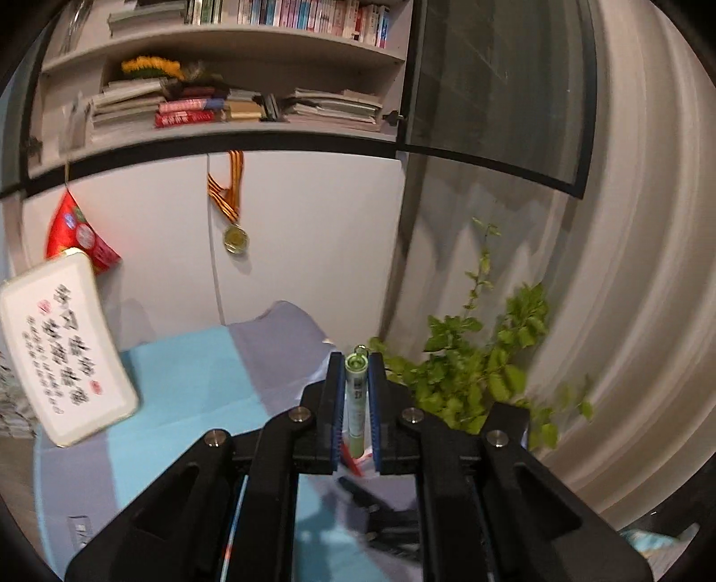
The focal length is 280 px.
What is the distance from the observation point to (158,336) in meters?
0.566

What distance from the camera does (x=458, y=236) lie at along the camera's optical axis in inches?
27.98

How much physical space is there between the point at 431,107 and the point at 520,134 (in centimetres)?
27.9

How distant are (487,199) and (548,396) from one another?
0.568 m

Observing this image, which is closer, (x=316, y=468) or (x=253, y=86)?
(x=316, y=468)

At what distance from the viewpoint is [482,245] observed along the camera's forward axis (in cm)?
67.3

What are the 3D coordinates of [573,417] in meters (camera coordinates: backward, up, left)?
(-0.481, -0.316, -0.538)

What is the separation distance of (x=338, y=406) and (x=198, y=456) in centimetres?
4.9

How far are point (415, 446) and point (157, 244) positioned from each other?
635mm

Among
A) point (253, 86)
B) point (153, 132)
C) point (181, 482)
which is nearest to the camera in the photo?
point (181, 482)

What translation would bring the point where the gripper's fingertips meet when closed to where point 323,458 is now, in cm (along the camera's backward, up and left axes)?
(6.7, -1.0, 0.9)

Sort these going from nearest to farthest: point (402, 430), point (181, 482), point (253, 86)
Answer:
1. point (181, 482)
2. point (402, 430)
3. point (253, 86)

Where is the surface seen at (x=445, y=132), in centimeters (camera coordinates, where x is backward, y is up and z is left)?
(-60.7, 41.9, -22.5)

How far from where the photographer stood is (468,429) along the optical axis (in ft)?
1.782

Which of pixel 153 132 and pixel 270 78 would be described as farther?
pixel 270 78

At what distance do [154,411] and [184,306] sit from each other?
355 mm

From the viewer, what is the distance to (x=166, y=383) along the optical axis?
0.331 metres

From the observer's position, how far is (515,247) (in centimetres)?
58.7

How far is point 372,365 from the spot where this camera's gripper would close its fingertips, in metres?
0.019

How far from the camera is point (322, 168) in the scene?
611 mm

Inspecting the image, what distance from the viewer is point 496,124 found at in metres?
0.490

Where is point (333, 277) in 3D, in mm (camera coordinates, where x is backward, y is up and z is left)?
(-788, 43, 76)

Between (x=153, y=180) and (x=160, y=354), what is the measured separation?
349mm

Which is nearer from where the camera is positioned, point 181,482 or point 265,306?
point 181,482

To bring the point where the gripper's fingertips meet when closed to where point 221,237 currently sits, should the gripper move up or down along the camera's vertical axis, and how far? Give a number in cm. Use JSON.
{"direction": "up", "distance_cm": 16.0}

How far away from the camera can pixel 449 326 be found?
56.1cm

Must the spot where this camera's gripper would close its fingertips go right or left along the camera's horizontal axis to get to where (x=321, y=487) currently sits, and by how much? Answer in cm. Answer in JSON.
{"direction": "left", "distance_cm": 4.3}
